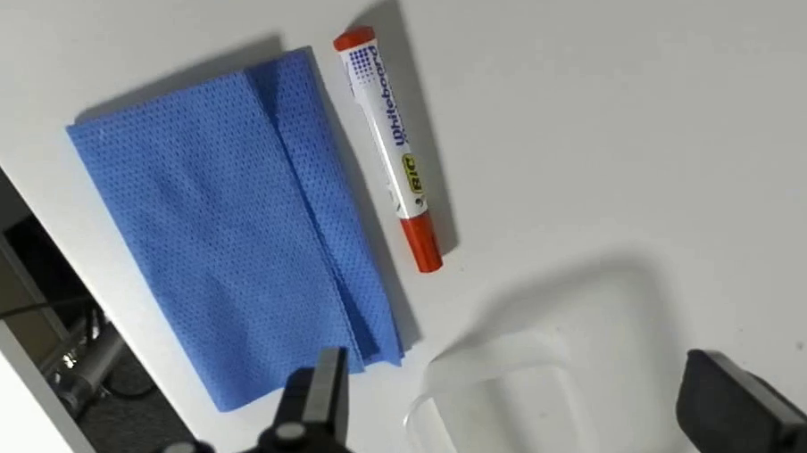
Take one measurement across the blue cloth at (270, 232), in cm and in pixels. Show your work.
Real size ≈ 12.7 cm
Opposite edges: (143, 275), (353, 205)
Size in the image = √((353 - 143)² + (275 - 205)²) = 221 px
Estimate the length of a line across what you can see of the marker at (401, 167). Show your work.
Real size ≈ 13.3 cm
Opposite edges: (350, 29), (439, 267)
Size in the image = √((439 - 350)² + (267 - 29)²) = 254 px
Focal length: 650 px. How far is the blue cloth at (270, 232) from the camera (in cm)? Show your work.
Depth = focal length · real size / size in the image = 650 · 12.7 / 221 = 37.4 cm
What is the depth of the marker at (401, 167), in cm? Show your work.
Depth = focal length · real size / size in the image = 650 · 13.3 / 254 = 34.0 cm
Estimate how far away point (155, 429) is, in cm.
147.2
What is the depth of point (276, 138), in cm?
33.9
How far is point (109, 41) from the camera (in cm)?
32.8
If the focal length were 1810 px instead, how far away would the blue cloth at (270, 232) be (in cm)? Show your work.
Depth = focal length · real size / size in the image = 1810 · 12.7 / 221 = 104.0 cm
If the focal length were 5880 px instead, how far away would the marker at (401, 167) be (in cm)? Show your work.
Depth = focal length · real size / size in the image = 5880 · 13.3 / 254 = 307.9 cm
